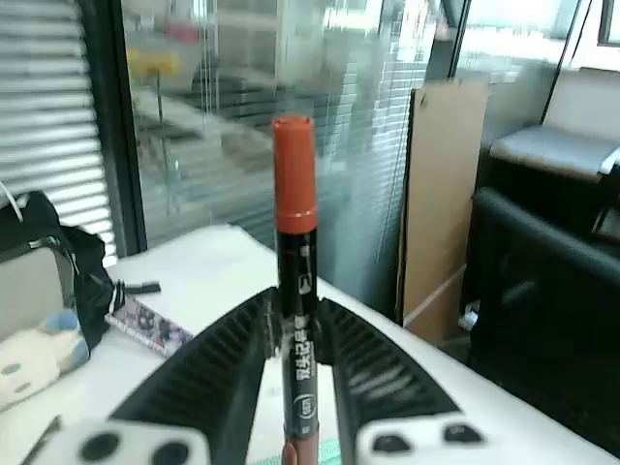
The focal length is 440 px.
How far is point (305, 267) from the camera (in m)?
0.124
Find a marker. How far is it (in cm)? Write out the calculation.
Location: (293, 282)
Opposite edges: (279, 290), (316, 289)
Span in the image = sqrt((316 - 279)**2 + (290 - 289)**2) = 37 px
Real span ~ 1.1 cm
Distance from the camera = focal length * real span / span in the image = 440 * 1.1 / 37 = 13.1 cm
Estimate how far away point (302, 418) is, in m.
0.145
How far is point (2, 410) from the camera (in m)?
0.437
